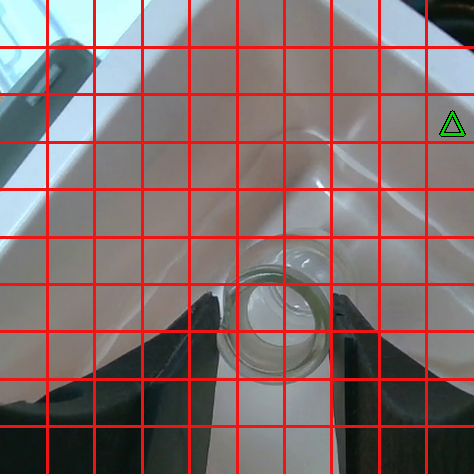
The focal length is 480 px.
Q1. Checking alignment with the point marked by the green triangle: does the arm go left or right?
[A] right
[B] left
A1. [A] right

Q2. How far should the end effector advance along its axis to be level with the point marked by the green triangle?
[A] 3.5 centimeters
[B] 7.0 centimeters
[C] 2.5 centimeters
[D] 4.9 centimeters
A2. [C] 2.5 centimeters

